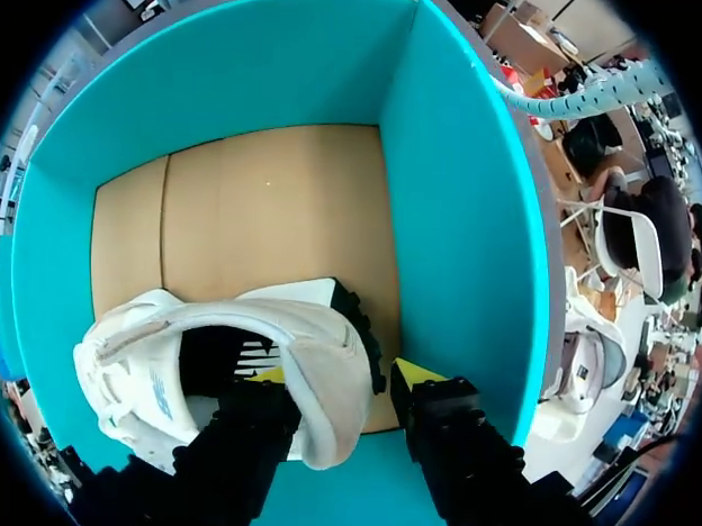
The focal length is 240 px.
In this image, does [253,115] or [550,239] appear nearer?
[253,115]

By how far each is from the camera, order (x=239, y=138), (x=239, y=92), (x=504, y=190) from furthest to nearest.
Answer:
1. (x=239, y=138)
2. (x=239, y=92)
3. (x=504, y=190)

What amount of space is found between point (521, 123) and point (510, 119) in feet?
0.928

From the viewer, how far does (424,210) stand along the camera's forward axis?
127 mm

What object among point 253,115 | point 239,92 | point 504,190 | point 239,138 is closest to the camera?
point 504,190

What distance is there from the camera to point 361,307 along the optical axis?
0.182 m

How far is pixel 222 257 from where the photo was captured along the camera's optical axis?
0.570 ft

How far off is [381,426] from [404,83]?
0.881ft

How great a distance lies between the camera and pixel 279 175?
0.182 metres

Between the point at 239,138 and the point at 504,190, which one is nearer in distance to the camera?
the point at 504,190

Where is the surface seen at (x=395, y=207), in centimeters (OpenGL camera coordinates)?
(3.4, 4.3, -17.8)

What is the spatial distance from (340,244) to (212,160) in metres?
0.144

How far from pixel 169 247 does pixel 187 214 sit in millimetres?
35

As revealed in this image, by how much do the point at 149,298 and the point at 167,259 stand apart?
4.0 cm

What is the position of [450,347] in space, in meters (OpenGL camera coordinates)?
(0.049, -0.042, -0.105)

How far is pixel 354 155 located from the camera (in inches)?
7.42

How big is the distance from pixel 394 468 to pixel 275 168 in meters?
0.256

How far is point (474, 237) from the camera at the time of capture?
0.271 feet

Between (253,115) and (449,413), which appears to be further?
(253,115)

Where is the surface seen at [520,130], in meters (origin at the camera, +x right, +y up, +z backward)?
(0.222, 0.176, -0.217)

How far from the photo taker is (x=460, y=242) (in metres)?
0.093

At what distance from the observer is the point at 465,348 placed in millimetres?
91

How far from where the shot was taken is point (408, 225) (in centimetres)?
15.4
